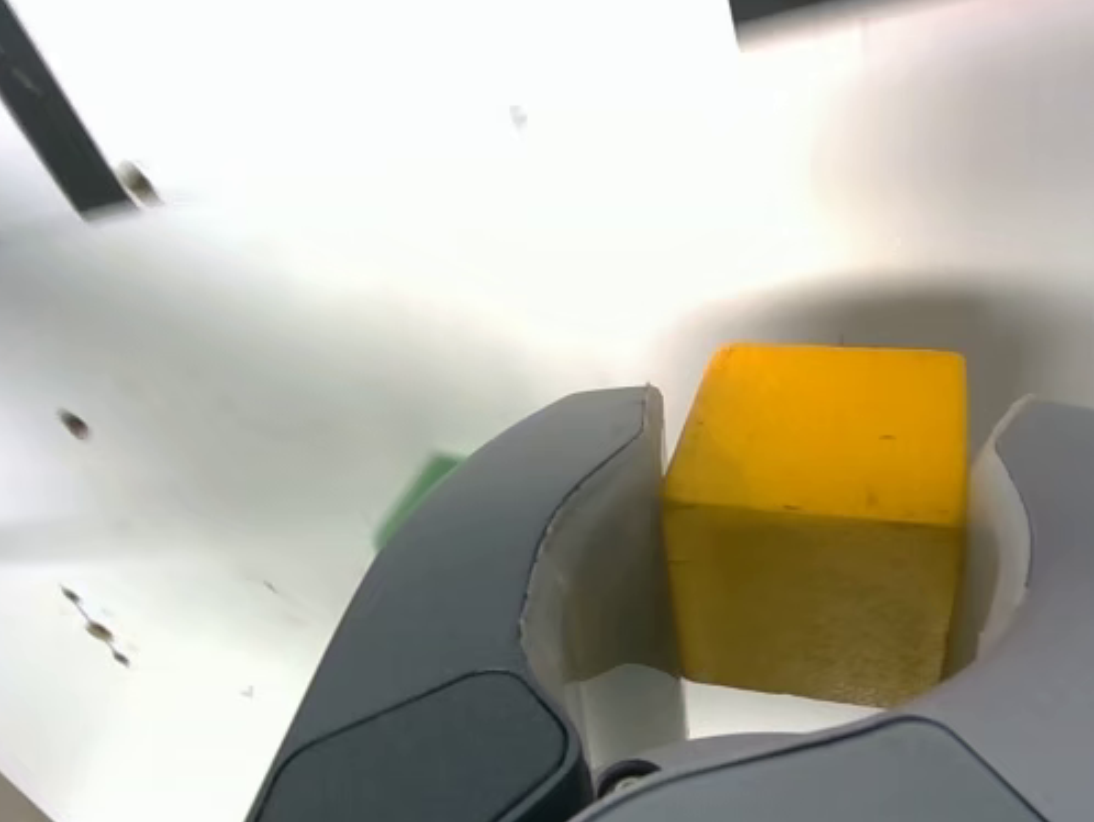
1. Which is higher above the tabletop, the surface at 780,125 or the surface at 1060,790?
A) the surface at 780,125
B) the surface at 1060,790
B) the surface at 1060,790
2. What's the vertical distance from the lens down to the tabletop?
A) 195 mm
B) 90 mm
A) 195 mm
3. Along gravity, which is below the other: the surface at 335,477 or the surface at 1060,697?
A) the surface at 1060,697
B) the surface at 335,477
B) the surface at 335,477
